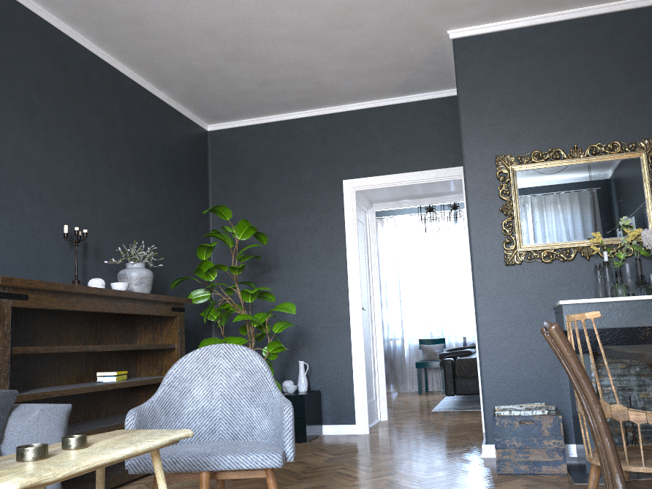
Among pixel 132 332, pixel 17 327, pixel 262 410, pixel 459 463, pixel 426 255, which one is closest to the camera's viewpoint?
pixel 262 410

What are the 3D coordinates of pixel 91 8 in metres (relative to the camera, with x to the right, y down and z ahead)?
(-1.52, -1.52, 4.17)

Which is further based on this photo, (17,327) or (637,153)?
(637,153)

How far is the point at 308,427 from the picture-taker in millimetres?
5312

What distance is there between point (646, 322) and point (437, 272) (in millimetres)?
6557

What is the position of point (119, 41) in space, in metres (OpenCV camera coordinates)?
(-1.48, -1.45, 4.63)

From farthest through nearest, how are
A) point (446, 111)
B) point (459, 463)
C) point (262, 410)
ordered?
point (446, 111) → point (459, 463) → point (262, 410)

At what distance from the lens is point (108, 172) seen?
473cm

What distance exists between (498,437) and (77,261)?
277cm

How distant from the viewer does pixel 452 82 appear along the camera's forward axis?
5699 millimetres

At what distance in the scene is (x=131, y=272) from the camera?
4380mm

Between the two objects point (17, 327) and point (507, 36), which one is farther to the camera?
point (507, 36)

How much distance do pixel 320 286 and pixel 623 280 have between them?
270 centimetres

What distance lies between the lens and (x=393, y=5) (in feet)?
14.2

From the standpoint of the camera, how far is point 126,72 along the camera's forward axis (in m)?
5.08

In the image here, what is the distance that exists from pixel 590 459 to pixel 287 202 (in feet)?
14.2

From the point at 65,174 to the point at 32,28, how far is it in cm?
92

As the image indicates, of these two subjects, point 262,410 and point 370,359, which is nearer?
point 262,410

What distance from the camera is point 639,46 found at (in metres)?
4.40

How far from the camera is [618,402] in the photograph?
2.01 m

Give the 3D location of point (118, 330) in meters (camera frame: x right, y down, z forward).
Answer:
(-1.48, 0.61, 4.59)

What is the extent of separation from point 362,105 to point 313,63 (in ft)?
3.34

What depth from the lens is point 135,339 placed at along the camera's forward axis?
15.8ft
